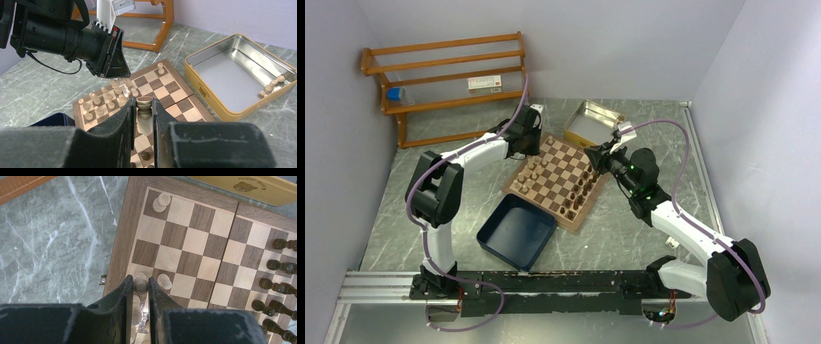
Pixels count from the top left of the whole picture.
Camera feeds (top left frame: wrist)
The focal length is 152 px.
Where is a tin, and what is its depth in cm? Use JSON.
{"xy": [210, 104], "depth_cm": 35.6}
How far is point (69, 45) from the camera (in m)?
0.23
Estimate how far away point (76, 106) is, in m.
0.40
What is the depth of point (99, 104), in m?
0.39
